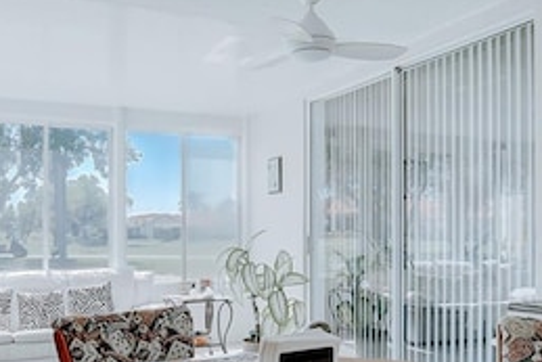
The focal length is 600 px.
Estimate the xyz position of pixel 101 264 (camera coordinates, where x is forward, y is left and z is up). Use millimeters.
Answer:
(6116, 1797, -887)

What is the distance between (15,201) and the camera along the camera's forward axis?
5706mm

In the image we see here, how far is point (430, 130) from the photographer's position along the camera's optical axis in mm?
4121

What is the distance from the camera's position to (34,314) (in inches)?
195

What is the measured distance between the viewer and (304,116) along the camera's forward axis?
18.7 ft

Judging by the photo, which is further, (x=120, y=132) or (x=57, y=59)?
(x=120, y=132)

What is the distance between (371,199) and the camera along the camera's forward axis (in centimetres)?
473

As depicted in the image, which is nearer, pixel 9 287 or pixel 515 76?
pixel 515 76

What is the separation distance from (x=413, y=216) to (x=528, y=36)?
133 cm

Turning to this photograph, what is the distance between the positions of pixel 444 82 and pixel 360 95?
39.3 inches

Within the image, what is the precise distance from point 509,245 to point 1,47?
354cm

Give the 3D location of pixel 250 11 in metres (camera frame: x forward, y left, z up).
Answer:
(3.53, 0.14, 0.96)

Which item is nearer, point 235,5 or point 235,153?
point 235,5

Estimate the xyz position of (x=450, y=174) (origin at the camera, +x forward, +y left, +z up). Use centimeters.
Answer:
(388, -110, 2)

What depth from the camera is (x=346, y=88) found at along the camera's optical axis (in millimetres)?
5097

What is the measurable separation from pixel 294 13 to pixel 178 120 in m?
3.21

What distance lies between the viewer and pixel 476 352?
364cm

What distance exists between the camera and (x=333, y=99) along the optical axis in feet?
17.5

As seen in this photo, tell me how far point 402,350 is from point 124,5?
2.91m

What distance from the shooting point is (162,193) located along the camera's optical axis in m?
6.51

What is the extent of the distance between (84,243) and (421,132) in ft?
11.7

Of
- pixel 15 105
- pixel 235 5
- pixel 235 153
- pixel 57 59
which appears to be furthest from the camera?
pixel 235 153

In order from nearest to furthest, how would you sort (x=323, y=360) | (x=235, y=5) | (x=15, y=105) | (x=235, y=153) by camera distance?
(x=323, y=360) → (x=235, y=5) → (x=15, y=105) → (x=235, y=153)
